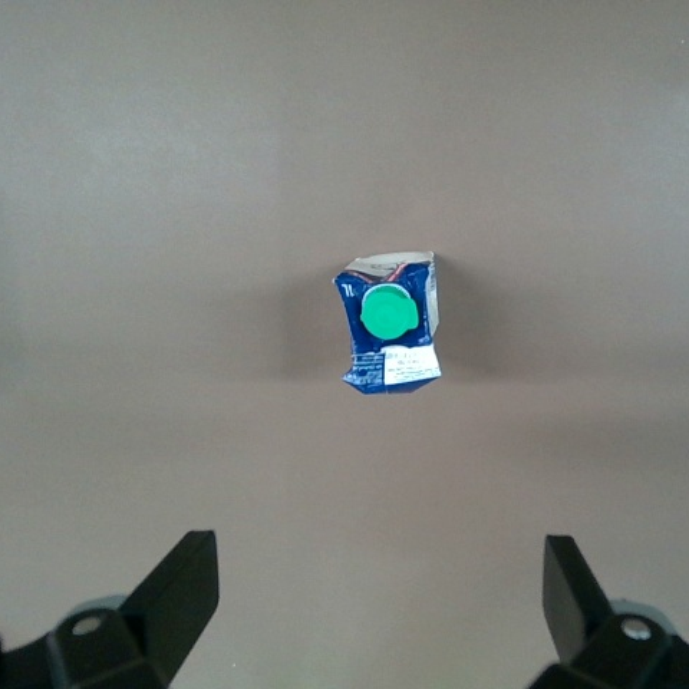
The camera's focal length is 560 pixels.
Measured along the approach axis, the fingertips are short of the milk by 177 millimeters.
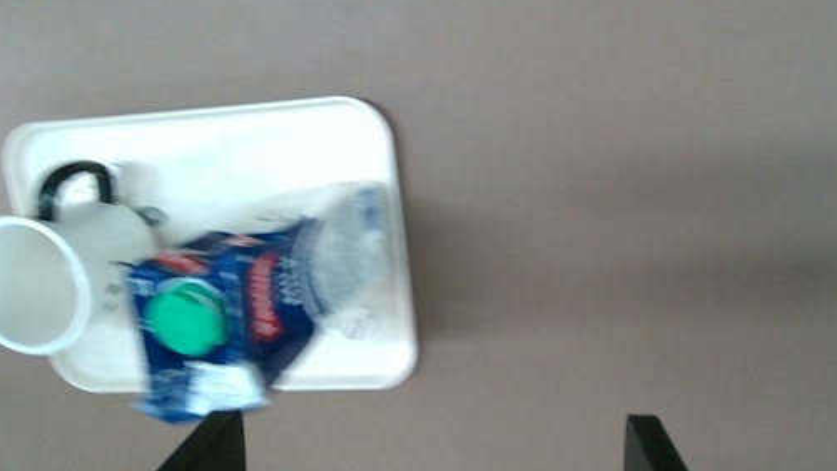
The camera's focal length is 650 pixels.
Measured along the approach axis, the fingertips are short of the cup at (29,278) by 301 millimeters.
